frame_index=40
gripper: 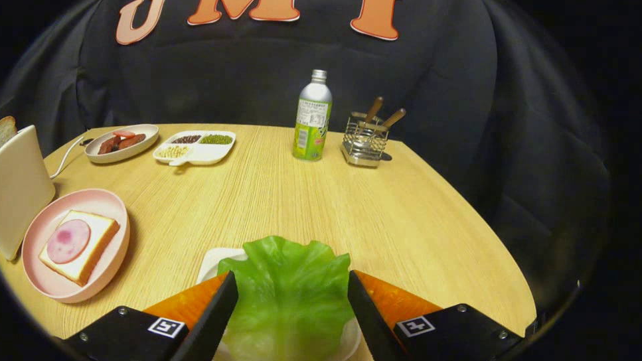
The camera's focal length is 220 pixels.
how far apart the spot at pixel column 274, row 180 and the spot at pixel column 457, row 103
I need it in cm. 73.1 centimeters
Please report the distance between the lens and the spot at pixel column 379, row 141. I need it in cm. 45.2 centimeters
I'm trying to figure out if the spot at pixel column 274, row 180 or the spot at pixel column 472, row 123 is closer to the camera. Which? the spot at pixel column 274, row 180
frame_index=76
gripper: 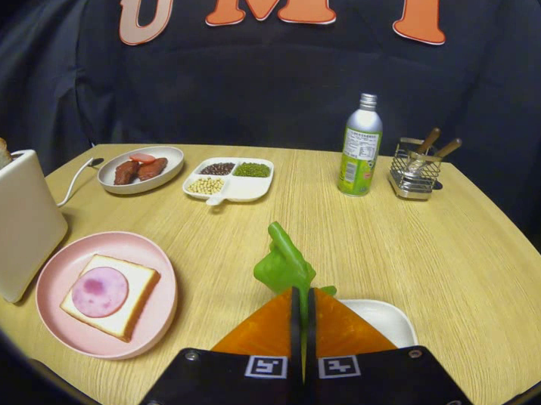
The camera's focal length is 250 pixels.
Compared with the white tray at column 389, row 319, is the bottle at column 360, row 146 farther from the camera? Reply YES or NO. YES
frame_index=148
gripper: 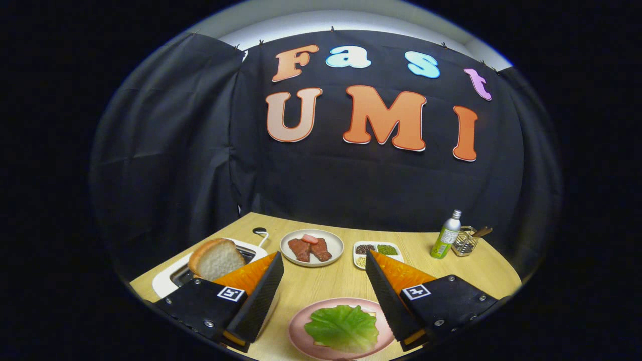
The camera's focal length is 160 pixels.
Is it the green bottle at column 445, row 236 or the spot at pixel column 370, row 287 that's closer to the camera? the spot at pixel column 370, row 287
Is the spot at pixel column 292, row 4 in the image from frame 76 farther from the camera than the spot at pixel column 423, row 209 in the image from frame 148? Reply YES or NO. NO
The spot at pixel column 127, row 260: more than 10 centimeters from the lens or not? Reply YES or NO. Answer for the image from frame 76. YES
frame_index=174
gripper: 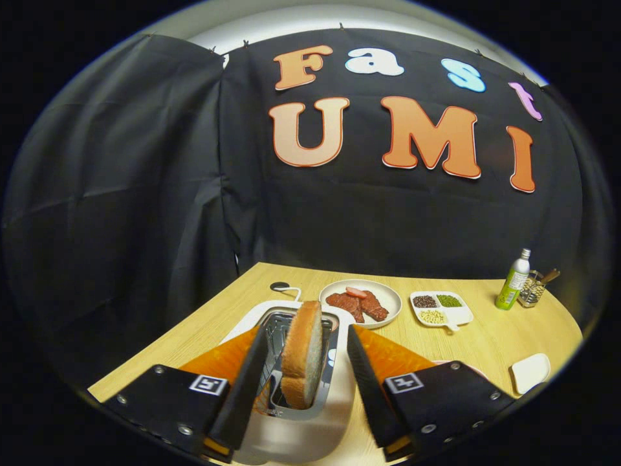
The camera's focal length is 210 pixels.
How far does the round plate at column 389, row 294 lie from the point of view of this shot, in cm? 52.5 centimeters
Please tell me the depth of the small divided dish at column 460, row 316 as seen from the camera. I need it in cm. 39.9 centimeters
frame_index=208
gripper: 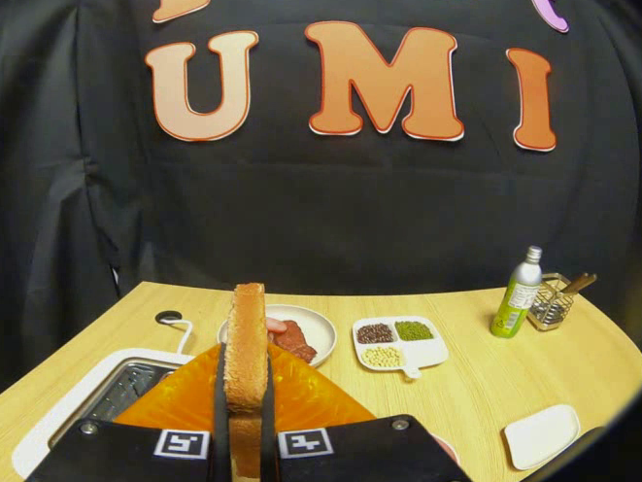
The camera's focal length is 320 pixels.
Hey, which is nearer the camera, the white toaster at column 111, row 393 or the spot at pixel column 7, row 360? the white toaster at column 111, row 393
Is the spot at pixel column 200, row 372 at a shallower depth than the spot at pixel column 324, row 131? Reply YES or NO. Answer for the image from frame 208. YES
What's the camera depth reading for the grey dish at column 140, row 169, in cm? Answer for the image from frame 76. 51.4 centimeters
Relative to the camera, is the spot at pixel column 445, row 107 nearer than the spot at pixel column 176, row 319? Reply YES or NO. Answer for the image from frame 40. NO
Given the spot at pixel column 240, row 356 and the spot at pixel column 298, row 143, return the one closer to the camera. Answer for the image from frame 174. the spot at pixel column 240, row 356
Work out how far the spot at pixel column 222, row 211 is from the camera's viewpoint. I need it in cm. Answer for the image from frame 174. 87.8 centimeters
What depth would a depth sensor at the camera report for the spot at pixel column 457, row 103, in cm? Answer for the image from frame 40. 64.3 centimeters
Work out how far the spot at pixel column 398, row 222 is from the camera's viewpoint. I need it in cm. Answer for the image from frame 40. 30.8 centimeters
